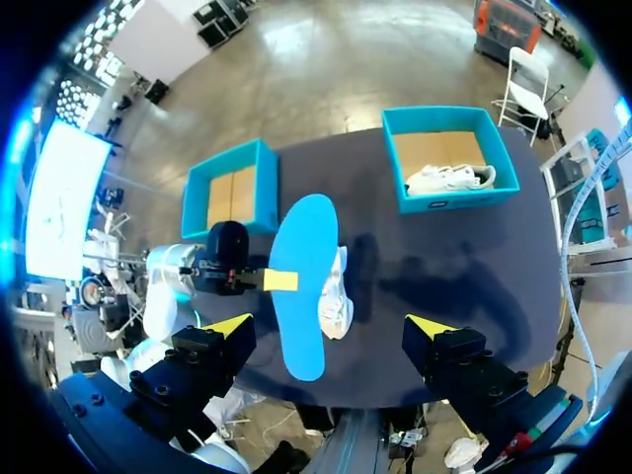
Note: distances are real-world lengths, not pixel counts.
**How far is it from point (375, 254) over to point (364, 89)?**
181.2 centimeters

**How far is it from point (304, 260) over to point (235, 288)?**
10.4 centimeters

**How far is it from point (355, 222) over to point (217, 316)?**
65.6 centimeters

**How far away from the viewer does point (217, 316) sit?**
72.8 centimeters

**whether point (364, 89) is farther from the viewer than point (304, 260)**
yes

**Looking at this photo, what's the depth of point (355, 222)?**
63.9 centimeters

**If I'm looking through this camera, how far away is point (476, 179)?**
49.2 centimeters

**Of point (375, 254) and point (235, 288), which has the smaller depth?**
point (235, 288)

